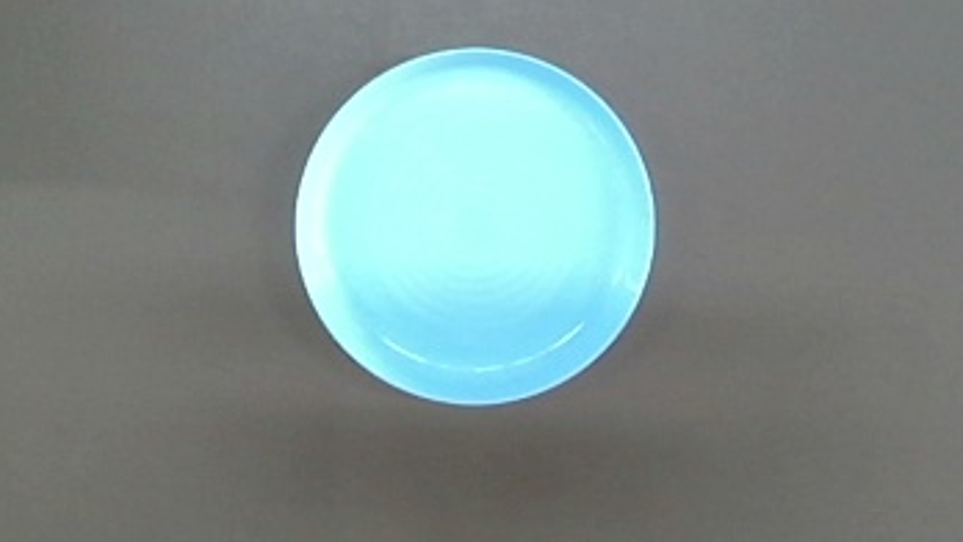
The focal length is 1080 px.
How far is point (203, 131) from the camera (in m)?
0.566
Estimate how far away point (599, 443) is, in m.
0.580
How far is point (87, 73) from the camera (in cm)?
56.3
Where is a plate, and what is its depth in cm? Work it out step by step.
Position in the image: (474, 222)
Edge pixels: (297, 226), (654, 226)
Apparent size = 654 - 297 = 357 px
Real size: about 18.5 cm
Distance from the camera = focal length * real size / apparent size = 1080 * 18.5 / 357 = 56.0 cm
